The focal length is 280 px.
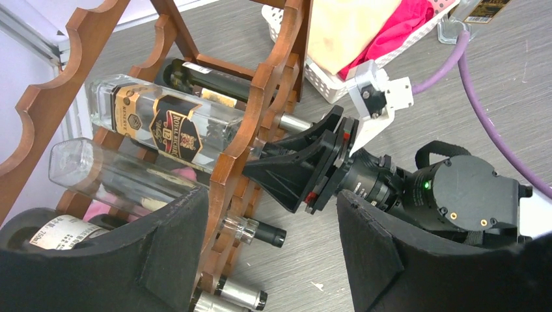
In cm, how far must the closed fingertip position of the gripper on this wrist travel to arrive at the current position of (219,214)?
12.2

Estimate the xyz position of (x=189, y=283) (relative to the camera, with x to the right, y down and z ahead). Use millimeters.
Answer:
(-36, 52, 116)

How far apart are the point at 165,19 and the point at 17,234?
0.33 m

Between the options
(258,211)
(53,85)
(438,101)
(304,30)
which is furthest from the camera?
(438,101)

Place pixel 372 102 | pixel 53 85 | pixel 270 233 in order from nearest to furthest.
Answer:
1. pixel 372 102
2. pixel 53 85
3. pixel 270 233

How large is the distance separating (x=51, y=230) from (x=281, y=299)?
1.100ft

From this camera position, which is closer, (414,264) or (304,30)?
(414,264)

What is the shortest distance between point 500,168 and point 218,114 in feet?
1.65

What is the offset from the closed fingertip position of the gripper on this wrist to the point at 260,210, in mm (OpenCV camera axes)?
(-24, 75, 345)

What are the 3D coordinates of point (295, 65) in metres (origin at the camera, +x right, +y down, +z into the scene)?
(0.027, -0.129, 0.393)

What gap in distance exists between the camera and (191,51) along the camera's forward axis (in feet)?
1.65

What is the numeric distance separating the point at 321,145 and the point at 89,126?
51.2 centimetres

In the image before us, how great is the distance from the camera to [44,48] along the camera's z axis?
0.59 metres

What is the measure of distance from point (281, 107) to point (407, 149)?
0.872ft

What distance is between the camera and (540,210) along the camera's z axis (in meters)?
0.25

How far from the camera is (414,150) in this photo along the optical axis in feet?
1.67

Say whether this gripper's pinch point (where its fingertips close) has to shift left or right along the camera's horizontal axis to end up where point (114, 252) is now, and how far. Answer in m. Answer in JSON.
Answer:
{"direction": "left", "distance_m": 0.035}

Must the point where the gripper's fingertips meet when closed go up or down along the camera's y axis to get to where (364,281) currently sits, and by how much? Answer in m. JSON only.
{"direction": "down", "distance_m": 0.026}

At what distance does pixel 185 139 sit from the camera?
0.31 meters

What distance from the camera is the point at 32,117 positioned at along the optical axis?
270 millimetres

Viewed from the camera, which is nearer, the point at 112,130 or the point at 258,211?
the point at 112,130

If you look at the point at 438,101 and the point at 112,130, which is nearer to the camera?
the point at 112,130

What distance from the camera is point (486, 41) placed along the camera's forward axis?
55.5cm

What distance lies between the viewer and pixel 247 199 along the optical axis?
1.216 feet

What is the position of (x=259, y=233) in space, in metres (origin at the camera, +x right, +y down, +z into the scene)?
(-0.025, 0.118, 0.441)

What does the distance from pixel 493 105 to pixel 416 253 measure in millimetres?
608

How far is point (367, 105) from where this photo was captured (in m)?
0.23
